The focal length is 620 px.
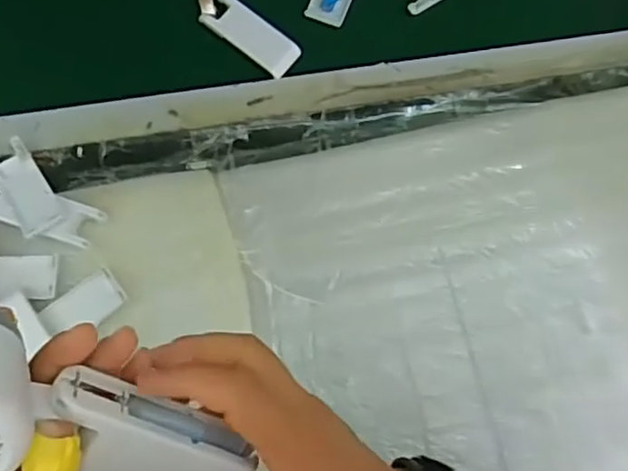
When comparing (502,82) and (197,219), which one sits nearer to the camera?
(197,219)

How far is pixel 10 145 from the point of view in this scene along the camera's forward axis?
0.56 metres

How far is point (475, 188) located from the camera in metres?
0.59

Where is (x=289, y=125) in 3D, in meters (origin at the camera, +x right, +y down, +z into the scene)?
(-0.024, -0.107, 0.600)

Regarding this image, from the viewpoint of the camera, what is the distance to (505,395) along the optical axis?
1.825 feet

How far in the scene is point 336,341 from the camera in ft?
1.84

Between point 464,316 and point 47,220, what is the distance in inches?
15.05

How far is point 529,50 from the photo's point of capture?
2.078 ft

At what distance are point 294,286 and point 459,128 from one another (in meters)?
0.22

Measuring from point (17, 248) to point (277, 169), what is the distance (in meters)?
0.24

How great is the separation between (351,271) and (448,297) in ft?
0.31

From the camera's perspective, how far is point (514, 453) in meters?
0.54

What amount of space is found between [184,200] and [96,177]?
0.285 ft

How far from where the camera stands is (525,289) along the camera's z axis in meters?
0.58

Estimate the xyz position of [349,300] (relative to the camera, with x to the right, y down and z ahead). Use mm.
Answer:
(31, 58, 566)

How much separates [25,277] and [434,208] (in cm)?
37.2

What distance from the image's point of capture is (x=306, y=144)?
596 millimetres

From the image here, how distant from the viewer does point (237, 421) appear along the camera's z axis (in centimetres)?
27.3

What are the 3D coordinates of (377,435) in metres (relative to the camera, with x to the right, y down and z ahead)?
(0.054, 0.170, 0.543)
